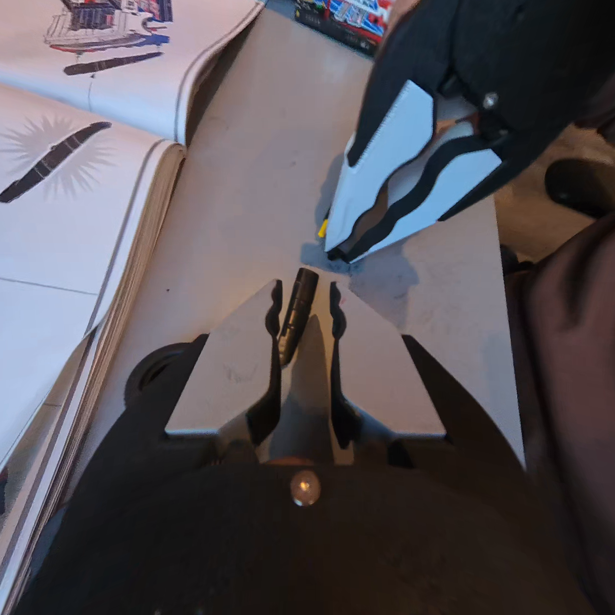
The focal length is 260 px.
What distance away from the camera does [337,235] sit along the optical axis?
172mm

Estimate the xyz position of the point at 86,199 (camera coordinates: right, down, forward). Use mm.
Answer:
(-115, -56, 135)

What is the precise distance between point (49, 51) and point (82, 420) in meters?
0.23

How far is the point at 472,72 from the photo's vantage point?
10.3 centimetres

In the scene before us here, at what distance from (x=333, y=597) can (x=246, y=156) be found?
0.24 metres

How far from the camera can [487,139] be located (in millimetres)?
128

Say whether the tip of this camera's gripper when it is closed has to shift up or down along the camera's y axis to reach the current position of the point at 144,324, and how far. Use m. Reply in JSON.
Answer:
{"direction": "down", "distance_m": 0.025}

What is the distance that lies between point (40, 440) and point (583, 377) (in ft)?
1.05

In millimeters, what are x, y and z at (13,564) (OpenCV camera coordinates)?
(-112, 98, 98)

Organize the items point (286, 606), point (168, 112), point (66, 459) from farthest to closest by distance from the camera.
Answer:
point (168, 112) → point (66, 459) → point (286, 606)

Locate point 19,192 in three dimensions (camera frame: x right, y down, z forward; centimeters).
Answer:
(-14.3, -5.7, 12.8)

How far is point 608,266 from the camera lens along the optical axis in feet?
0.65

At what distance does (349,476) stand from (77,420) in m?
0.13

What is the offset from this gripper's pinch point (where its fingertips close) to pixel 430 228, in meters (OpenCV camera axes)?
(0.113, -0.058, 0.084)

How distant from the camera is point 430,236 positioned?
232 mm

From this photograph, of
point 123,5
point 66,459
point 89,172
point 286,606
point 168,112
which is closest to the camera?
point 286,606

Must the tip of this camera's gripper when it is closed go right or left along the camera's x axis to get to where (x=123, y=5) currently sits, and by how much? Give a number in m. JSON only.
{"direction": "left", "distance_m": 0.152}

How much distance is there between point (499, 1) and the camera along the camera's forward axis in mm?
89

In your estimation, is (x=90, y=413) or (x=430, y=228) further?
(x=430, y=228)

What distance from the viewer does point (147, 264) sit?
159 mm

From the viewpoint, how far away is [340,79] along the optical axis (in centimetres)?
26.9

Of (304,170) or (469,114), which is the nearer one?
(469,114)

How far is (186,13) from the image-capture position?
0.23 meters

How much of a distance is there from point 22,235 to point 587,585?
395 mm

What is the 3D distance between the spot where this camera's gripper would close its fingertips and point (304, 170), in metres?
0.12

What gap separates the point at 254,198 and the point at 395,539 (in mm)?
203
